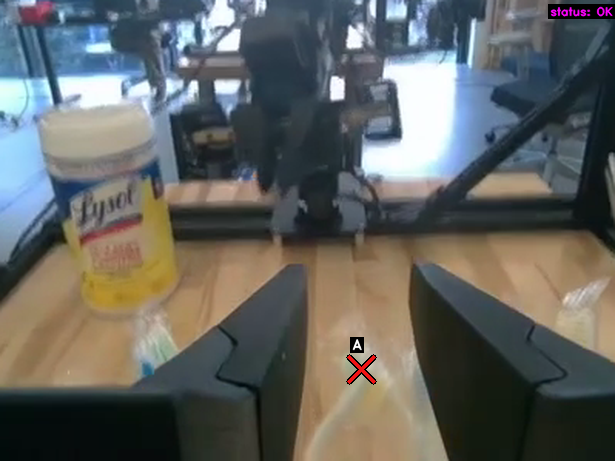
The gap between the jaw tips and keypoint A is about 0.380 metres.
